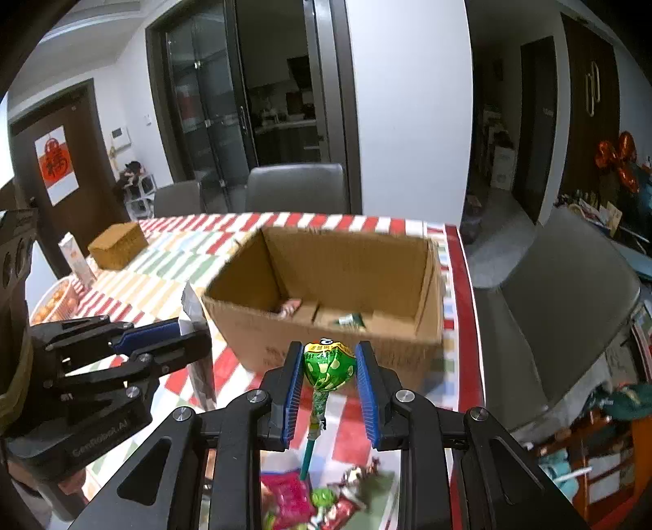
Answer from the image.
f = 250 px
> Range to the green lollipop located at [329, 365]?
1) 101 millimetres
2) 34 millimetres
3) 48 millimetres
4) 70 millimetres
1) 101 millimetres
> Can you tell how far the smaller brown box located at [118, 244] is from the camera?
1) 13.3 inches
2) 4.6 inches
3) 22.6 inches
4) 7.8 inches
3) 22.6 inches
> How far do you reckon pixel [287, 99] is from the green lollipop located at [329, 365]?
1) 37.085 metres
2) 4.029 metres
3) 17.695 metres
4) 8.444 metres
2) 4.029 metres
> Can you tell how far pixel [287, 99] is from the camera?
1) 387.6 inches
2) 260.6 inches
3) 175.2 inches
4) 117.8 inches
4) 117.8 inches
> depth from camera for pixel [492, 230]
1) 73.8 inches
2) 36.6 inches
1) 73.8 inches
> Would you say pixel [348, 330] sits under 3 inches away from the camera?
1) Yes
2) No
2) No
